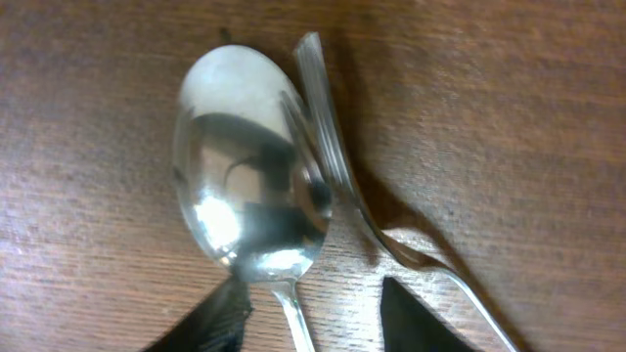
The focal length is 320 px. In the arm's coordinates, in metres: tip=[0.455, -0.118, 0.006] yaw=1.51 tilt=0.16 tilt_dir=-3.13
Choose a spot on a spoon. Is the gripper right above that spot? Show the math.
Spoon: pixel (252, 191)
Where the gripper would land: (310, 269)
Gap right in the image: about -0.016 m
Gap up in the image: about 0.031 m
Image right, in the arm's axes = (cos(yaw), sin(yaw)) = (cos(1.51), sin(1.51)) = (0.061, 0.998)
Image up, in the arm's axes = (-sin(yaw), cos(yaw)) = (-0.998, 0.061)
Move = gap right * image right + gap up * image up = -0.016 * (0.061, 0.998) + 0.031 * (-0.998, 0.061) = (-0.032, -0.014) m
New position = tip + move = (0.455, -0.118) + (-0.032, -0.014) = (0.423, -0.132) m
Distance to move = sqrt((-0.032)^2 + (-0.014)^2) = 0.035 m
Lined up (within 0.02 m)? 0.035 >= 0.02, so no
